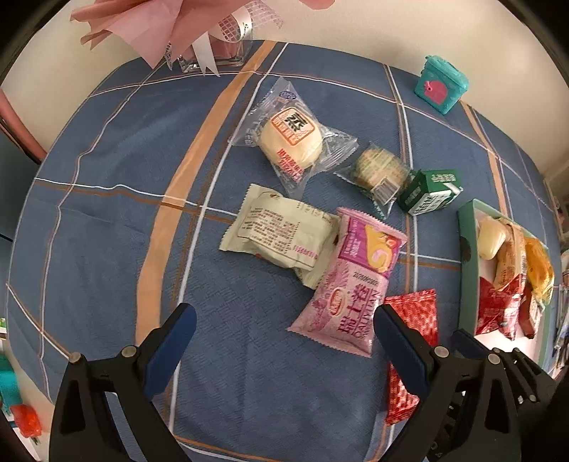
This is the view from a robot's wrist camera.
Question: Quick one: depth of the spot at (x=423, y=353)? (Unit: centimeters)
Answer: Maybe 6.4 centimeters.

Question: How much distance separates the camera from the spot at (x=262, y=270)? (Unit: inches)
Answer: About 6.7 inches.

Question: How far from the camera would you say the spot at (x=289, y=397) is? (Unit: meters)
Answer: Its depth is about 0.143 meters.

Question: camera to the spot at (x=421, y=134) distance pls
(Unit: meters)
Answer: I'd say 0.225 meters.

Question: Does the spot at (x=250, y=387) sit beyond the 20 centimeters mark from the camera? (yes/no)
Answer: No.

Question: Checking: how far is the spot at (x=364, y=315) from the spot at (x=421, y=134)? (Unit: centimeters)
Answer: It's about 25.3 centimeters.

